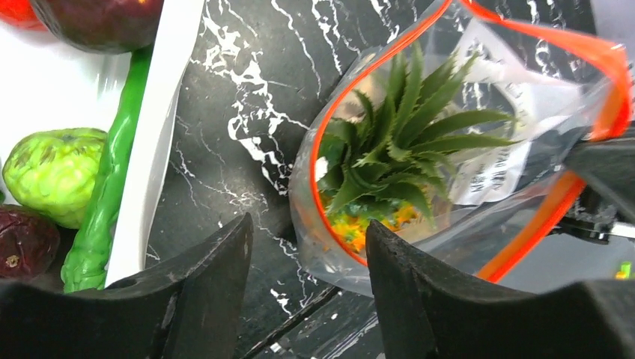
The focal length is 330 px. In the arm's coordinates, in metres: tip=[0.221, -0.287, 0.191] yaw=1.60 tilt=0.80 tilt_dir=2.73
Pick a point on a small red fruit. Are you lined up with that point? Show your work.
Small red fruit: pixel (19, 16)
Going straight down, the gripper lands at: (236, 173)
Offset right in the image ≈ -0.138 m
Offset up in the image ≈ 0.112 m
Image right, in the arm's axes = (cos(yaw), sin(yaw)) = (cos(1.60), sin(1.60)) = (-0.029, 1.000)
Image up, in the arm's axes = (-sin(yaw), cos(yaw)) = (-1.000, -0.029)
Move = offset right × image right + offset up × image up = -0.138 × (-0.029, 1.000) + 0.112 × (-1.000, -0.029) = (-0.108, -0.141) m
Target = tip + move = (0.221, -0.287) + (-0.108, -0.141) = (0.113, -0.428) m
Distance to move = √((-0.108)² + (-0.141)²) = 0.178 m
Lined up (within 0.02 m)? 0.178 ≥ 0.02, so no
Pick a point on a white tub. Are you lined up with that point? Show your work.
White tub: pixel (60, 81)
Going straight down, the gripper lands at: (236, 173)
Offset right in the image ≈ -0.132 m
Offset up in the image ≈ 0.079 m
Image right, in the arm's axes = (cos(yaw), sin(yaw)) = (cos(1.60), sin(1.60)) = (-0.029, 1.000)
Image up, in the arm's axes = (-sin(yaw), cos(yaw)) = (-1.000, -0.029)
Move = offset right × image right + offset up × image up = -0.132 × (-0.029, 1.000) + 0.079 × (-1.000, -0.029) = (-0.075, -0.134) m
Target = tip + move = (0.221, -0.287) + (-0.075, -0.134) = (0.146, -0.421) m
Distance to move = √((-0.075)² + (-0.134)²) = 0.154 m
Lined up (within 0.02 m)? 0.154 ≥ 0.02, so no
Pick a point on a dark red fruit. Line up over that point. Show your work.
Dark red fruit: pixel (29, 235)
Going straight down, the gripper lands at: (236, 173)
Offset right in the image ≈ -0.135 m
Offset up in the image ≈ -0.017 m
Image right, in the arm's axes = (cos(yaw), sin(yaw)) = (cos(1.60), sin(1.60)) = (-0.029, 1.000)
Image up, in the arm's axes = (-sin(yaw), cos(yaw)) = (-1.000, -0.029)
Move = offset right × image right + offset up × image up = -0.135 × (-0.029, 1.000) + (-0.017) × (-1.000, -0.029) = (0.021, -0.135) m
Target = tip + move = (0.221, -0.287) + (0.021, -0.135) = (0.242, -0.422) m
Distance to move = √(0.021² + (-0.135)²) = 0.137 m
Lined up to begin with (within 0.02 m)? 0.137 ≥ 0.02, so no
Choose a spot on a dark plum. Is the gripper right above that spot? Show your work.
Dark plum: pixel (104, 26)
Going straight down, the gripper lands at: (236, 173)
Offset right in the image ≈ -0.084 m
Offset up in the image ≈ 0.097 m
Image right, in the arm's axes = (cos(yaw), sin(yaw)) = (cos(1.60), sin(1.60)) = (-0.029, 1.000)
Image up, in the arm's axes = (-sin(yaw), cos(yaw)) = (-1.000, -0.029)
Move = offset right × image right + offset up × image up = -0.084 × (-0.029, 1.000) + 0.097 × (-1.000, -0.029) = (-0.095, -0.087) m
Target = tip + move = (0.221, -0.287) + (-0.095, -0.087) = (0.126, -0.374) m
Distance to move = √((-0.095)² + (-0.087)²) = 0.129 m
Lined up (within 0.02 m)? 0.129 ≥ 0.02, so no
